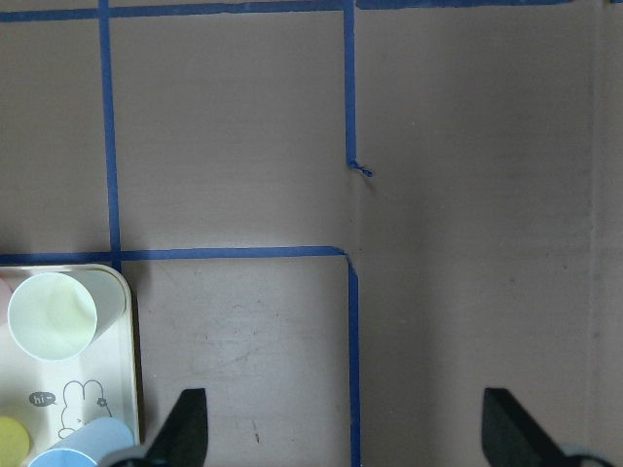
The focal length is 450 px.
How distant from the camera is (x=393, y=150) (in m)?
0.45

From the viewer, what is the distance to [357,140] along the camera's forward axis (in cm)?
44.7

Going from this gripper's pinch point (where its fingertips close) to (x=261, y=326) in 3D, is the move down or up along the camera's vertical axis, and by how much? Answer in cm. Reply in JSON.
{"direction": "down", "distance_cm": 3.6}

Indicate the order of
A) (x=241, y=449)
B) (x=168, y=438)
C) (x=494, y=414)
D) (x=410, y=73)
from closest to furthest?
(x=168, y=438), (x=494, y=414), (x=410, y=73), (x=241, y=449)

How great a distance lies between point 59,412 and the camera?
18.68 inches

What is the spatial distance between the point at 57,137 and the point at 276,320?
11.31 inches

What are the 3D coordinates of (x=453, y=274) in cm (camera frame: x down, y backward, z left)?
(4.0, -45.5, -14.0)

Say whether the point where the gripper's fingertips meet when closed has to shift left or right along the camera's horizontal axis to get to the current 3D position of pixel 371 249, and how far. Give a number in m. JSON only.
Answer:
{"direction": "right", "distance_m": 0.045}

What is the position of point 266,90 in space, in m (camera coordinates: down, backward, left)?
(-0.143, -0.445, 0.047)

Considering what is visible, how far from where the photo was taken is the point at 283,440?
0.47 meters

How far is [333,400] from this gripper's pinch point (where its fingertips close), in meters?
0.33

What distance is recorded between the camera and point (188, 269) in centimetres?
46.0

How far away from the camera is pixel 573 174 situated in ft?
1.47

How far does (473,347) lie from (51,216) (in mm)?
451

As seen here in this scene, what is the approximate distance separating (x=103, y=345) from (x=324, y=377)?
0.758 ft

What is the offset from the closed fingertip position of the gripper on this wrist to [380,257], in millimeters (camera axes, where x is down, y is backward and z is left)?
(-35, -295, -54)

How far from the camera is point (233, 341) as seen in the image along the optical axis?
0.47m

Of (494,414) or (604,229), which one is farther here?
(604,229)

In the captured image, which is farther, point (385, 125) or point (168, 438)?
point (385, 125)

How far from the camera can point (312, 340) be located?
0.46 m

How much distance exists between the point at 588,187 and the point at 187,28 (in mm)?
426

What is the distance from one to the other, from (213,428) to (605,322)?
1.369 feet

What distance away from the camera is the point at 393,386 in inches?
18.30

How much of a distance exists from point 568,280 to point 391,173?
20.8cm

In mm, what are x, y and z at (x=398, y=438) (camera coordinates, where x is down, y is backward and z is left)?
(211, -469, -88)

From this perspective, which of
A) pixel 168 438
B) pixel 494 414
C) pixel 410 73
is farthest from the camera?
pixel 410 73
